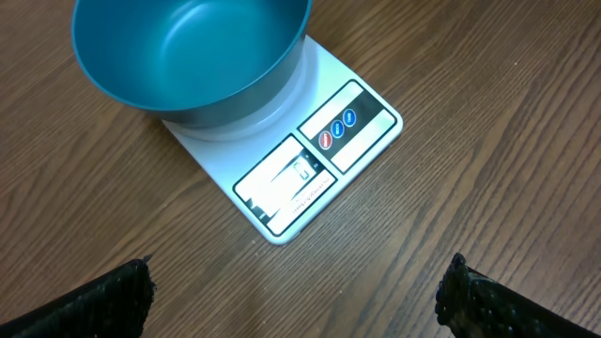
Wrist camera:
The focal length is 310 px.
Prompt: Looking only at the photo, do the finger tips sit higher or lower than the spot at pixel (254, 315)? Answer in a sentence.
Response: In the photo, the finger tips appear higher than the spot at pixel (254, 315).

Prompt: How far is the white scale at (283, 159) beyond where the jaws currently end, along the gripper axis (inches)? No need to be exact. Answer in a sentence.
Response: The gripper's remaining advance to be level with the white scale at (283, 159) is 6 inches.

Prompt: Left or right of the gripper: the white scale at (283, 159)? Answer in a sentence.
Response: Horizontally, the white scale at (283, 159) is offset from the gripper to the left.

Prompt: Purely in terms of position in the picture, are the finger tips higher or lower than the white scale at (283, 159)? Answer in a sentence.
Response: The finger tips are lower in the picture.

